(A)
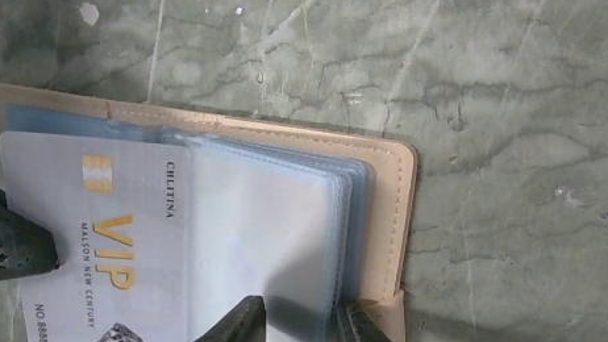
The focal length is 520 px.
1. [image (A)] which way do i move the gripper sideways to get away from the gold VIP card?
right
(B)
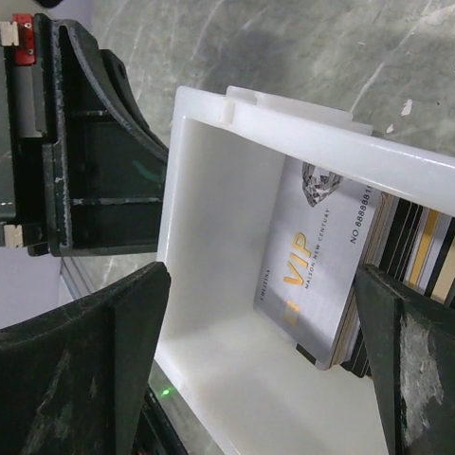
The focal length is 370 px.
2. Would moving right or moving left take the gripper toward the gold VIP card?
right
